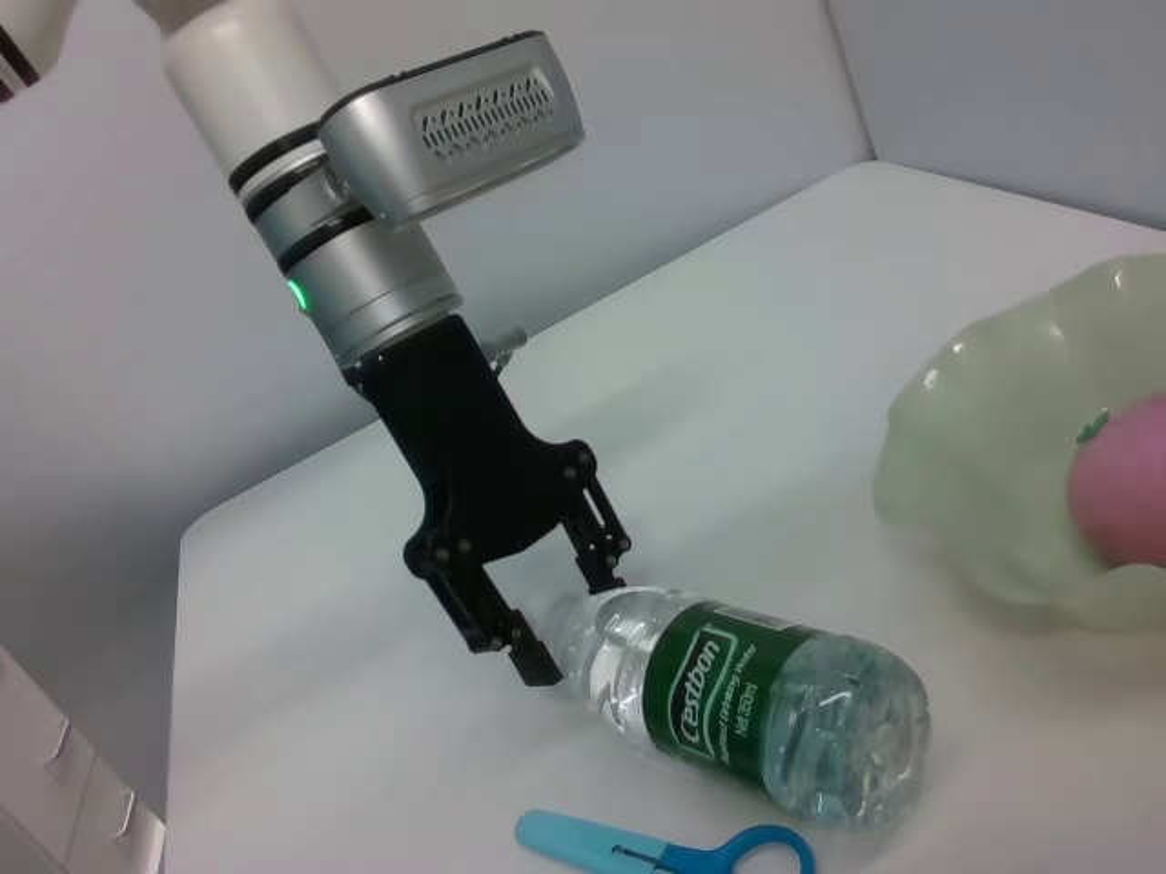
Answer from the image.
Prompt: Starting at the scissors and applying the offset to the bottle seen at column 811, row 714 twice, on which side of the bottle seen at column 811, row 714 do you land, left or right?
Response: Right.

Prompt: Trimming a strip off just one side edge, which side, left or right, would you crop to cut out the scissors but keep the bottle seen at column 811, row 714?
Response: Left.

